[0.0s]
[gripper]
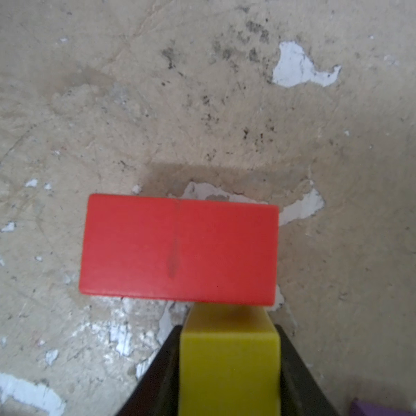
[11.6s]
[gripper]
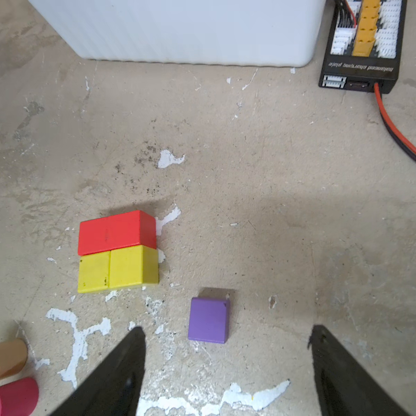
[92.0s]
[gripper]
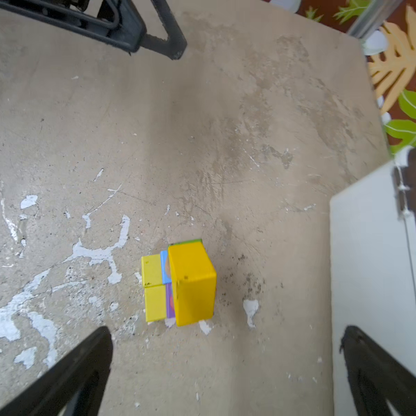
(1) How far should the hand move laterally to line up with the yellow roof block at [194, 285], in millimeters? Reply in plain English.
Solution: From here, 21 mm to the left.
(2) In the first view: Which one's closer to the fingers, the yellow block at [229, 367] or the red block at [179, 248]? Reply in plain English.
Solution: It's the yellow block.
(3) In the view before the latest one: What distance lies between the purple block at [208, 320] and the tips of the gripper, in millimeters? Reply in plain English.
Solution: Close to 98 mm.
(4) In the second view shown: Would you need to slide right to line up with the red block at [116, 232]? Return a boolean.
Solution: False
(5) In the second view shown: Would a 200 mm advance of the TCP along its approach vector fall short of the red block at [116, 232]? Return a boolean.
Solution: False
